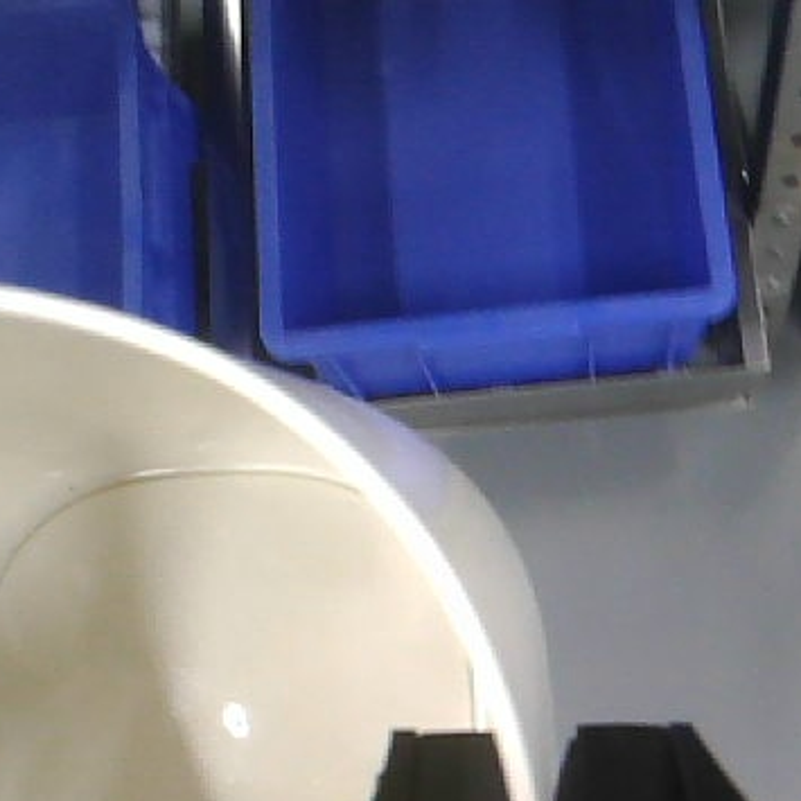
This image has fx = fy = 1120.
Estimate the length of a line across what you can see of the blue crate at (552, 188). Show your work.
Actual span ~ 37.3 cm
Edges: (257, 201), (719, 182)
Apparent span = sqrt((719 - 257)**2 + (201 - 182)**2) = 462 px
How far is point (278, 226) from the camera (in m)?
0.909
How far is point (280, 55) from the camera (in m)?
0.963
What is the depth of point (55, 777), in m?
0.188
